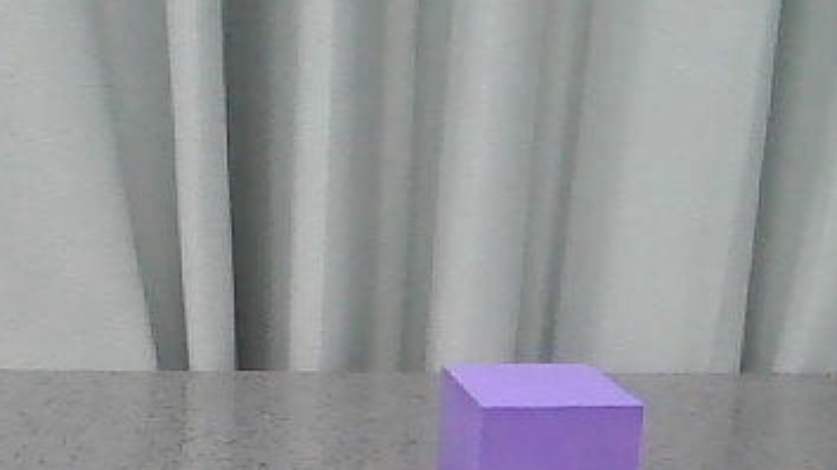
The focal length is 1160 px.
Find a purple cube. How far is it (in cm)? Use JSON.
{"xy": [540, 454], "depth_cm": 41.2}
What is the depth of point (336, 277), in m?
0.666
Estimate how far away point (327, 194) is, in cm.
64.4
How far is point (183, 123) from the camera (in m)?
0.623
